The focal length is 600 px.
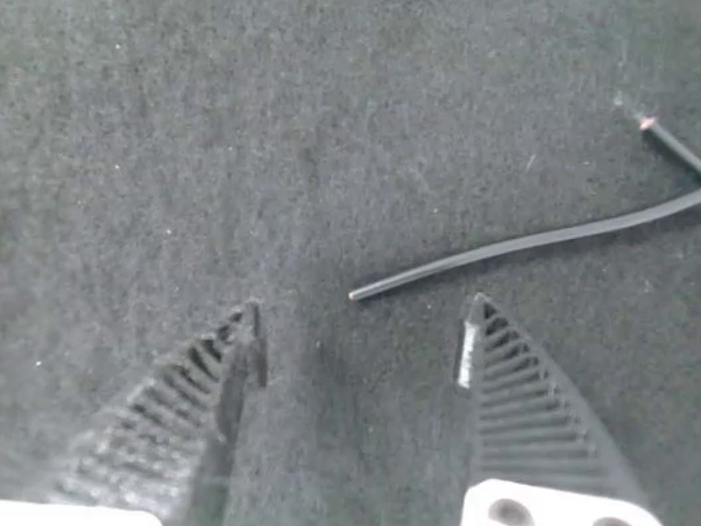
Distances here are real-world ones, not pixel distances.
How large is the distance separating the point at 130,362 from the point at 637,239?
11.5 centimetres

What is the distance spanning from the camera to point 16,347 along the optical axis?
0.137 meters

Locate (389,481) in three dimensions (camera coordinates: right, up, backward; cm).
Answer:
(0.8, -4.8, -13.6)

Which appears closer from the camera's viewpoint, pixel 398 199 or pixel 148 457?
pixel 148 457

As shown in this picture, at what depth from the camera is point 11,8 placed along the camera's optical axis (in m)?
0.134

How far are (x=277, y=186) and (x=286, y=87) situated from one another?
0.022 meters

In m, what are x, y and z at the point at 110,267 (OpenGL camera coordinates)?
(-0.055, -0.001, -0.136)

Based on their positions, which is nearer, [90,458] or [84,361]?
[90,458]

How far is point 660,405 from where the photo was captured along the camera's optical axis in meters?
0.134

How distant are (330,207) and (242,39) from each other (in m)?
0.043

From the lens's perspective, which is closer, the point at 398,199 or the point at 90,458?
the point at 90,458

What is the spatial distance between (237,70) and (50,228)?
0.183ft

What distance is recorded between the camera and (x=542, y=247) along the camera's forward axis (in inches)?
5.28

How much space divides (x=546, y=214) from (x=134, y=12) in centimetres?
10.3

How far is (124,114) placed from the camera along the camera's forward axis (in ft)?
0.442

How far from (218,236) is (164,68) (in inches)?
1.58

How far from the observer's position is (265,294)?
135 mm

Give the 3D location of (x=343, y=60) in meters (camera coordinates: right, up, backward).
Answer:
(-0.001, 0.045, -0.134)

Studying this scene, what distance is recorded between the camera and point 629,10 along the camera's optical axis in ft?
0.434

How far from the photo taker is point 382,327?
13.5cm

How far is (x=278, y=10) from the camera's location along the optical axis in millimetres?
133
